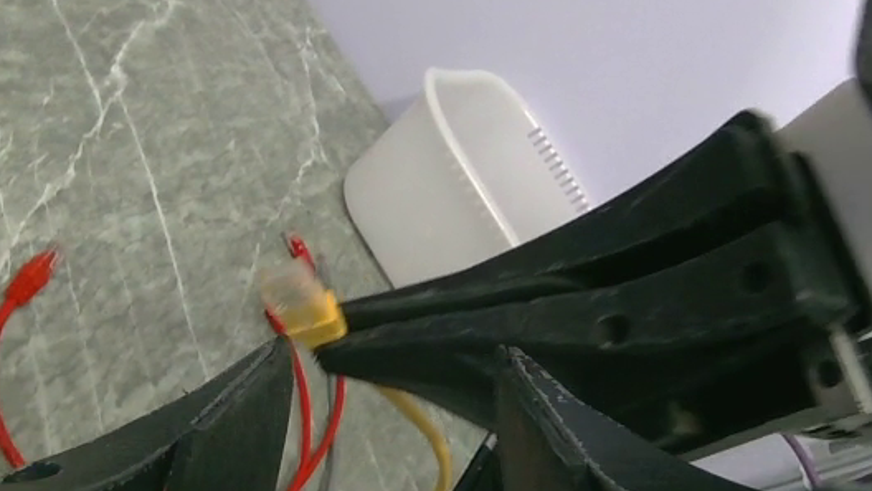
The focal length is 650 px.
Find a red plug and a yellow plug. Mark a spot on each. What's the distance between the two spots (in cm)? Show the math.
Red plug: at (32, 276), depth ≈ 35.4 cm
Yellow plug: at (296, 296), depth ≈ 15.4 cm
Gap in the image plane ≈ 18.4 cm
Depth gap = 35.4 - 15.4 = 20.0 cm
Total distance = sqrt(gap in the image plane^2 + depth gap^2) = sqrt(18.4^2 + 20.0^2) = 27.2 cm
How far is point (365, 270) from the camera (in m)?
0.621
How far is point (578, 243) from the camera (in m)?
0.168
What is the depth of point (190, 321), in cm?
43.5
